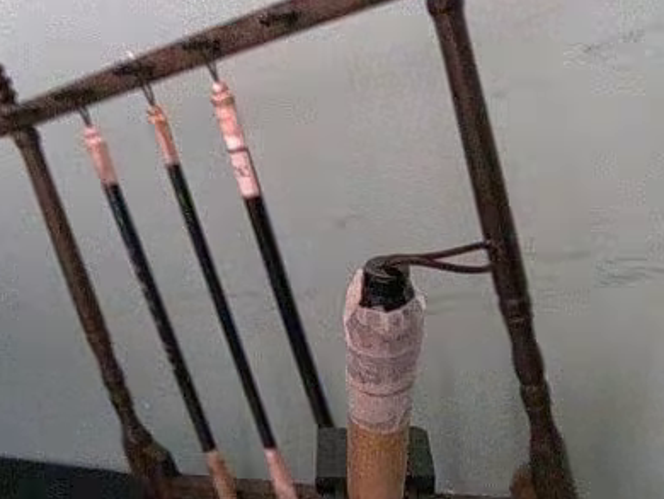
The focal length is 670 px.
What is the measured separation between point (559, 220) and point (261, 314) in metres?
0.233

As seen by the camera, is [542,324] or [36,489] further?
[36,489]

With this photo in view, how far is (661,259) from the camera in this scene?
34.1cm

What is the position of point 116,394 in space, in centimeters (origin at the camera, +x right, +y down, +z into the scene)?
(-12.7, 8.5, 39.9)

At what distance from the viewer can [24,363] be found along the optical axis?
0.699 metres

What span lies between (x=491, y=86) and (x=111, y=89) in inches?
7.54

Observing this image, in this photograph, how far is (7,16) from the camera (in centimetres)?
51.2

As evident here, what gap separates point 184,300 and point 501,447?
0.863 ft

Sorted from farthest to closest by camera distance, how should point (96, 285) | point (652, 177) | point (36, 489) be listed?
point (36, 489) > point (96, 285) > point (652, 177)

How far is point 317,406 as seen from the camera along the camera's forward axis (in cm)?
31.7

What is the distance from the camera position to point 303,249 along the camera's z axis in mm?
456

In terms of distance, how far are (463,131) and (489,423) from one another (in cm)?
24.8

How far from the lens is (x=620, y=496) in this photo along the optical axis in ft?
1.331

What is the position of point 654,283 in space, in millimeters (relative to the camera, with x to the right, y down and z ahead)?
(169, 18, 347)

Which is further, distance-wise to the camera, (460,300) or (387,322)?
(460,300)

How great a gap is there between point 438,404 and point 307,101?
0.216m

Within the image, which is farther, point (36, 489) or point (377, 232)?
point (36, 489)

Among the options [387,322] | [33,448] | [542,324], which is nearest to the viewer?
[387,322]

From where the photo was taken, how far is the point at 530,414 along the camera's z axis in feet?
0.911

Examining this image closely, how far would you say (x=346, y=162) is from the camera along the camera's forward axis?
412mm

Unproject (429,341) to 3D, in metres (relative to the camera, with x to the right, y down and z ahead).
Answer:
(0.063, 0.059, 0.433)

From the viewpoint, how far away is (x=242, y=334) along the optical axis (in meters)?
0.519

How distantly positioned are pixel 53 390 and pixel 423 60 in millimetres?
528
